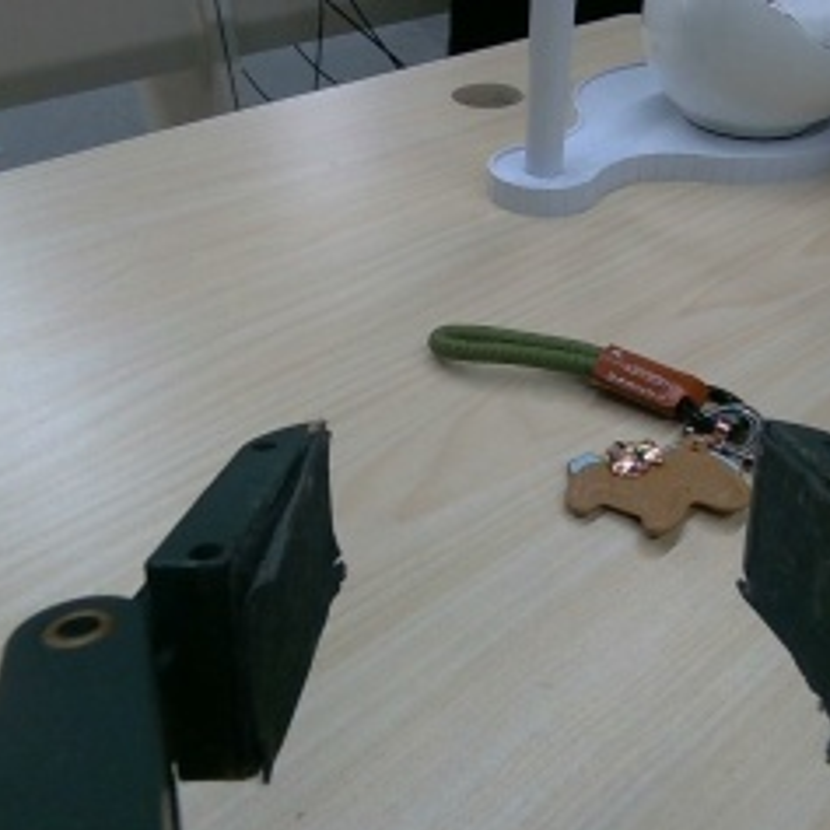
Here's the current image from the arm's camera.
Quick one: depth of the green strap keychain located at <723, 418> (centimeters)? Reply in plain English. The distance from the camera to the green strap keychain located at <723, 418> is 26 centimetres.
